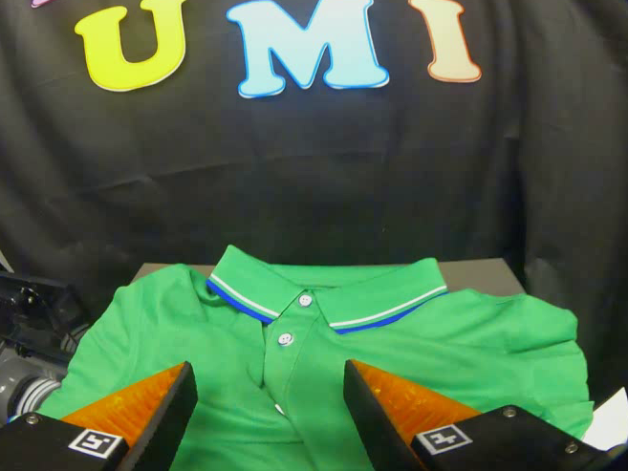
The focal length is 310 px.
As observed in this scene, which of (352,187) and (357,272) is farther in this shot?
(352,187)

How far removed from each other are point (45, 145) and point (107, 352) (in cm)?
79.9

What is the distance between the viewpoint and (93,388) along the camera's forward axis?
0.15 m

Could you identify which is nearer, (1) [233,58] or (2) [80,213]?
(1) [233,58]

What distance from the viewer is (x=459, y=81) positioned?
631 millimetres

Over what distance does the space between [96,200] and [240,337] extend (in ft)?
2.52

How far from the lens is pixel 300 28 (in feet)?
1.88

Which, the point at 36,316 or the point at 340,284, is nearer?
the point at 340,284

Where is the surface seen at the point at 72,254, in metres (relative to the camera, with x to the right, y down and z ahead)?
(-0.723, 0.066, 0.738)

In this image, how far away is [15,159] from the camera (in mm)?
547

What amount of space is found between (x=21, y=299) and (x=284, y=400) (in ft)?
1.27

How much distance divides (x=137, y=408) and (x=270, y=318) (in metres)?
0.13

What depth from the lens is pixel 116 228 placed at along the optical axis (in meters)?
0.76

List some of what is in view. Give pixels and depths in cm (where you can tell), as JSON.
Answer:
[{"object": "white sheet", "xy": [610, 424]}, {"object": "washing machine", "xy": [23, 358], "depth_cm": 36.4}, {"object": "green polo shirt", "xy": [267, 415], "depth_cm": 14.5}]

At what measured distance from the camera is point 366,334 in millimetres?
199

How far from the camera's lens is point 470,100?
65.8cm

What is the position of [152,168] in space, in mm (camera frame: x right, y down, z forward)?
(-413, -202, 716)

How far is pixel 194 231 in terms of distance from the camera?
82.0cm
